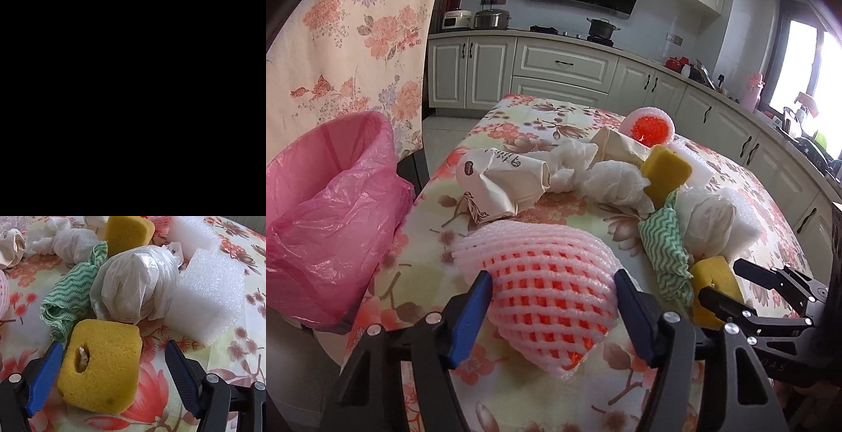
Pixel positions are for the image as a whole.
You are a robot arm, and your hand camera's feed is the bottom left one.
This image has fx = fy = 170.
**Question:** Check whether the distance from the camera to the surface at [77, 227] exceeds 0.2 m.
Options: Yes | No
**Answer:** Yes

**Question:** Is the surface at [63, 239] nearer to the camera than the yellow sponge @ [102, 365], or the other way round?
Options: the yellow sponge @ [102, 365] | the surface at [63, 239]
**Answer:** the yellow sponge @ [102, 365]

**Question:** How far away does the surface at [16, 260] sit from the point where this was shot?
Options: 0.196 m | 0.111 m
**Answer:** 0.196 m

